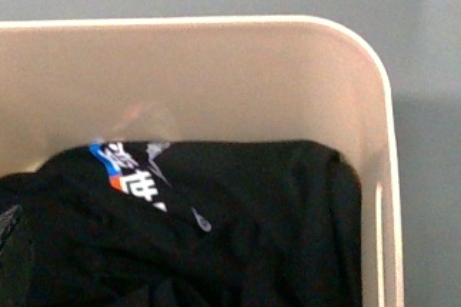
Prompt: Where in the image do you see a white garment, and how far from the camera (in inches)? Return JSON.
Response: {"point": null, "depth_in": null}

